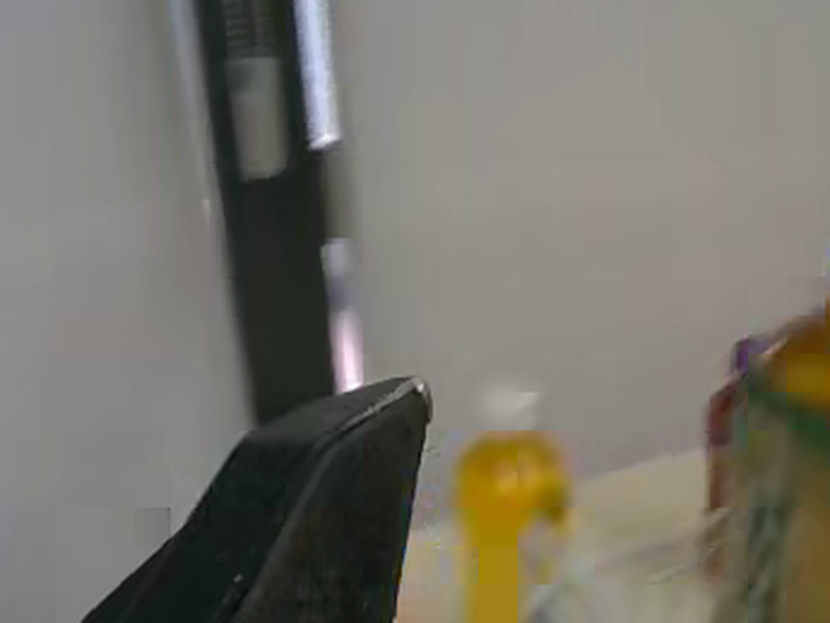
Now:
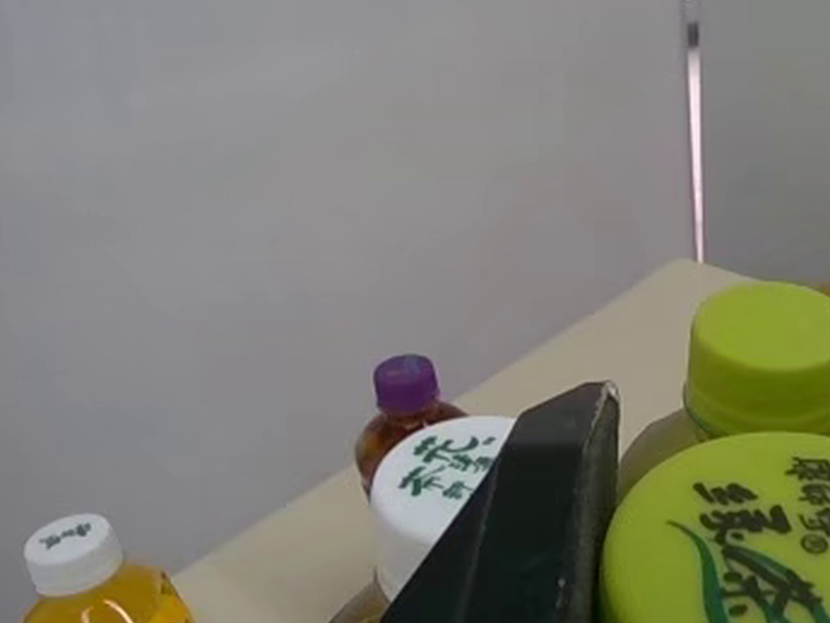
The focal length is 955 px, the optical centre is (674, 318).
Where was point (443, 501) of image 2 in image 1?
hidden
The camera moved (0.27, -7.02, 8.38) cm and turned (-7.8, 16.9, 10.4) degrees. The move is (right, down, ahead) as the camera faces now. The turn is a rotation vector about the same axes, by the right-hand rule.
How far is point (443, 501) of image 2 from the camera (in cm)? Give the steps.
Same point in image 1: hidden, so can't triangulate
Depth: about 20.0 cm
